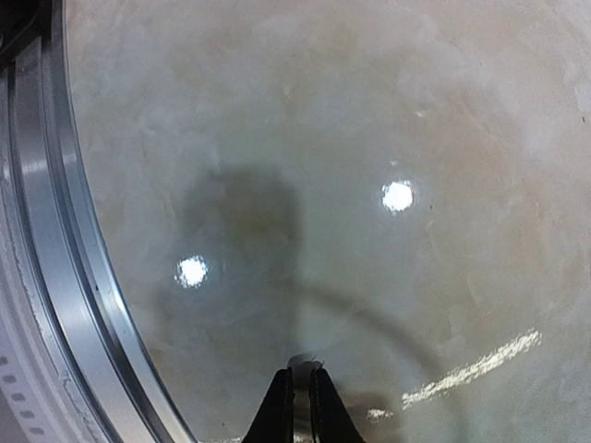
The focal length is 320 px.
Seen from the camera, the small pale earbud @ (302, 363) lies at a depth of 9.5 centimeters.
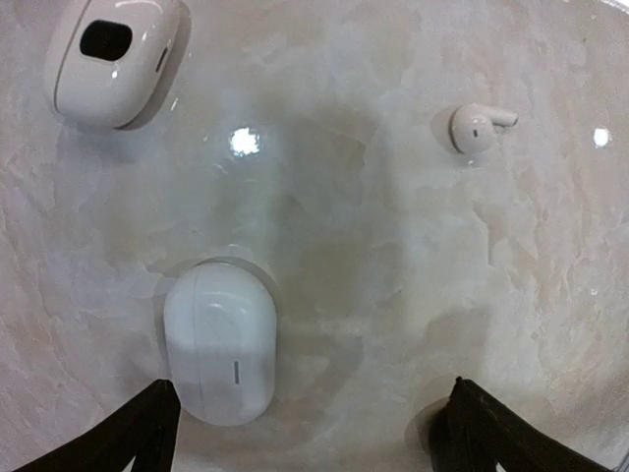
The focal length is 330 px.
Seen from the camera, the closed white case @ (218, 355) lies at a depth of 11.0 centimeters.
